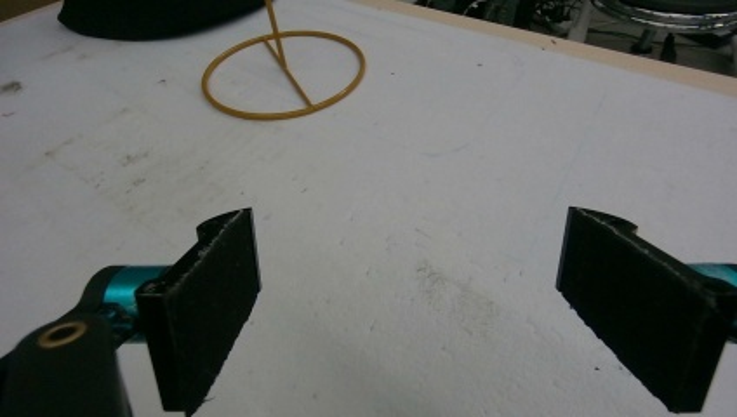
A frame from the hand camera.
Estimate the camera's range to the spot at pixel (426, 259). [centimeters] Measured from the camera, the spot at pixel (426, 259) is 22.4 cm away.
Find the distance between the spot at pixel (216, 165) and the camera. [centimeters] The depth of the spot at pixel (216, 165) is 28.6 cm.
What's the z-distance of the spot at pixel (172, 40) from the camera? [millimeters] The distance from the camera to the spot at pixel (172, 40) is 430 mm.
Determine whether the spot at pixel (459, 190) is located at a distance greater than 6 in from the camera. yes
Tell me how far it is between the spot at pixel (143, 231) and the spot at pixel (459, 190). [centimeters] The spot at pixel (459, 190) lies at a distance from the spot at pixel (143, 231) of about 21.3 cm.
